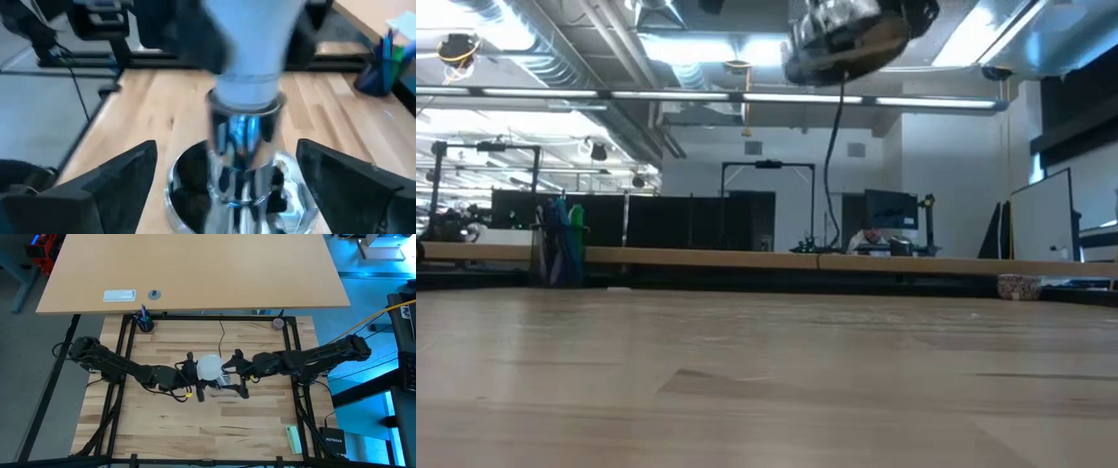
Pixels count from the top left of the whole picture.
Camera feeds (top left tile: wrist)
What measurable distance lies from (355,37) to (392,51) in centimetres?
31.5

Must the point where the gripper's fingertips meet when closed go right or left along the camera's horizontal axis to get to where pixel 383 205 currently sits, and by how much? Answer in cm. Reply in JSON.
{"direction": "right", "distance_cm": 4.1}

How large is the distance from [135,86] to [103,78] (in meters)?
0.138

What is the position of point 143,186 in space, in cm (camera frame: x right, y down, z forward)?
(-2.7, 2.9, 8.9)

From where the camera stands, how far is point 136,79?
1.947 ft

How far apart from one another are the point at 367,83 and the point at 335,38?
11.12 inches

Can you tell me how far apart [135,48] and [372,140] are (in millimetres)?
672

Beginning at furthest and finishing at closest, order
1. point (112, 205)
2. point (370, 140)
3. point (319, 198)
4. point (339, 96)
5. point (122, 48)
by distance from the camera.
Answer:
point (122, 48) > point (339, 96) > point (370, 140) > point (319, 198) > point (112, 205)

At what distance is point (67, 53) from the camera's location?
2.166ft

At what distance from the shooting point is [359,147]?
0.411m

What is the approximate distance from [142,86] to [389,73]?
59.8cm

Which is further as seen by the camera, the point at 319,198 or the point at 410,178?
the point at 410,178

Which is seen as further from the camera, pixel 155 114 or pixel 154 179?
pixel 155 114

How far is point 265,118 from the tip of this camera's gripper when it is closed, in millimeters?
40

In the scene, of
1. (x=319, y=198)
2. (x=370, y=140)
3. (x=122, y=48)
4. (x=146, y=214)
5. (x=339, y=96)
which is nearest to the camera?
(x=319, y=198)

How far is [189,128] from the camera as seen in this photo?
45.9 cm

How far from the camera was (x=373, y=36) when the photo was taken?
1.998 feet

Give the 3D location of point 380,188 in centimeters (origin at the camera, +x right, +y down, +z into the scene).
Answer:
(5.1, 2.1, 6.1)

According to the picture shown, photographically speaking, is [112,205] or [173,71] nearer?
[112,205]

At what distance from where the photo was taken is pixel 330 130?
0.442 m

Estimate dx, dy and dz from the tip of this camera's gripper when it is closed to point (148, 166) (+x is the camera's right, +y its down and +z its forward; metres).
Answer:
(-0.036, 0.003, -0.016)

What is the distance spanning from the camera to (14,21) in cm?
54.1

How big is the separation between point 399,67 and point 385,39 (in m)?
0.073

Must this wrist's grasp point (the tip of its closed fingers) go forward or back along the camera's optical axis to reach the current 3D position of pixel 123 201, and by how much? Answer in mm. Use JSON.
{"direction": "back", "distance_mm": 37}

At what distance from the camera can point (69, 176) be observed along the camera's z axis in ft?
1.262

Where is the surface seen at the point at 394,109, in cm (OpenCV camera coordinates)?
(43.5, -1.7, 48.1)

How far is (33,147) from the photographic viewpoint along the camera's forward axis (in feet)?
4.266
